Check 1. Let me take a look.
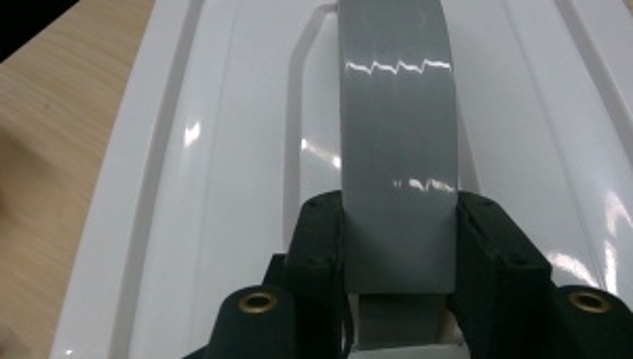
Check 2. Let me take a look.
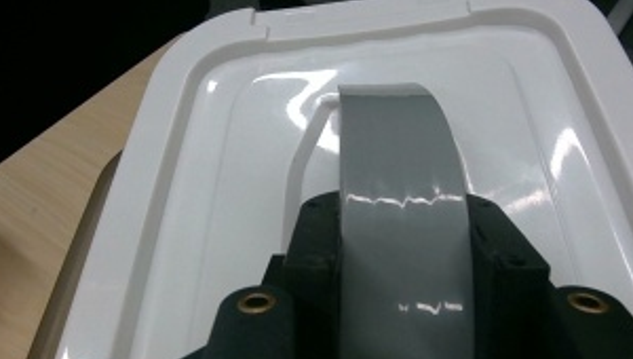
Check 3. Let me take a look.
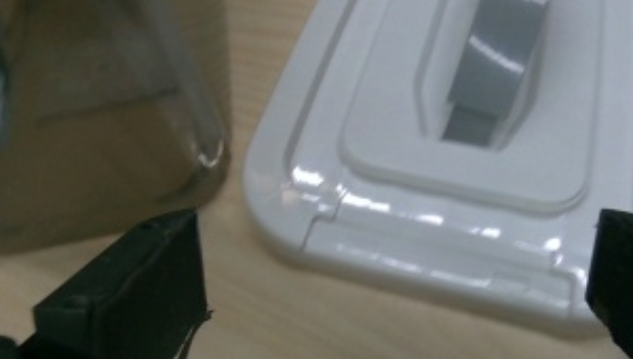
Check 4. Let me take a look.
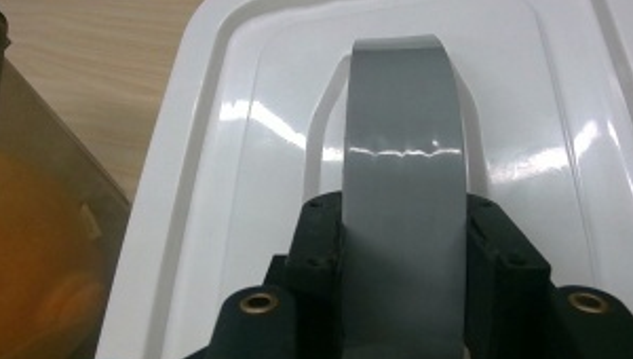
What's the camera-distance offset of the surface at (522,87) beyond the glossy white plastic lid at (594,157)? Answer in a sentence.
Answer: The extra depth of the surface at (522,87) over the glossy white plastic lid at (594,157) is 2.4 cm.
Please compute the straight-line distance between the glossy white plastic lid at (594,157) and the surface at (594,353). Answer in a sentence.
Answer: Measured in 3D, the distance from the glossy white plastic lid at (594,157) to the surface at (594,353) is 7.4 cm.
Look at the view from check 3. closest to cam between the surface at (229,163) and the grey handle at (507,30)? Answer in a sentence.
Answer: In the depth comparison of the surface at (229,163) and the grey handle at (507,30), the closer one is the grey handle at (507,30).
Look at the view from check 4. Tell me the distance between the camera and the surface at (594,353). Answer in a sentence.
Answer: By my estimate, the surface at (594,353) is 5.3 cm from the camera.
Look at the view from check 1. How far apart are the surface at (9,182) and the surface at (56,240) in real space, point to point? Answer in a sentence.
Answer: The distance separating the surface at (9,182) and the surface at (56,240) is roughly 7.3 cm.
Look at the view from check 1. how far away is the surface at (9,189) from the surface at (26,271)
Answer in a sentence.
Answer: The surface at (26,271) and the surface at (9,189) sit about 7.5 cm from each other.
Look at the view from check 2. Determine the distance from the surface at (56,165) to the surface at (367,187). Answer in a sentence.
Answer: The surface at (56,165) and the surface at (367,187) sit about 47.4 cm from each other.
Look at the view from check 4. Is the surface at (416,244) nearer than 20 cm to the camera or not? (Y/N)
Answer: Y
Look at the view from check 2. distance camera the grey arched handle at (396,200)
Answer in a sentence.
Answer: The distance between the lens and the grey arched handle at (396,200) is 9.0 cm.
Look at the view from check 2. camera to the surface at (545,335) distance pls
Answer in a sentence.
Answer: The surface at (545,335) has a depth from the camera of 6.7 cm.
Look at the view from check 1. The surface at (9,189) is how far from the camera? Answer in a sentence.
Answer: The picture puts the surface at (9,189) at a depth of 34.1 cm.
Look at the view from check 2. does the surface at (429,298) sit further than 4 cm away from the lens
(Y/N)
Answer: Y
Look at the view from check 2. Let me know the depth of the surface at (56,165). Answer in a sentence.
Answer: Along the camera's viewing axis, the surface at (56,165) is 48.1 cm out.
